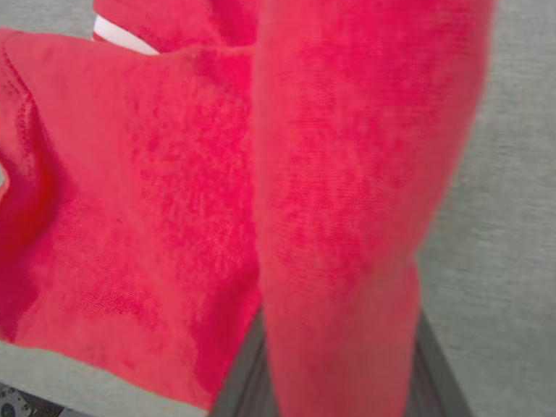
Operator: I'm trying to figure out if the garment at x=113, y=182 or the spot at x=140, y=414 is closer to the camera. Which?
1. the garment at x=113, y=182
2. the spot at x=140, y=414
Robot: 1
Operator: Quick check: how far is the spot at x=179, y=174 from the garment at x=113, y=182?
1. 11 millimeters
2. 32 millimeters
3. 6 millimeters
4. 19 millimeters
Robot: 2
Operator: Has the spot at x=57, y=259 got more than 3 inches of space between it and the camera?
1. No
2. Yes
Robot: 2
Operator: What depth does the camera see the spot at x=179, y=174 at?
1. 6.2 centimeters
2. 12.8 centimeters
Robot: 2
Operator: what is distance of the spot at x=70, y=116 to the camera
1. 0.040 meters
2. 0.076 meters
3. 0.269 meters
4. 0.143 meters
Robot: 4
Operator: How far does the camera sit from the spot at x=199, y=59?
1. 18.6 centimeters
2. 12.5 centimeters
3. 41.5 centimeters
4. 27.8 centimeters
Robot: 2
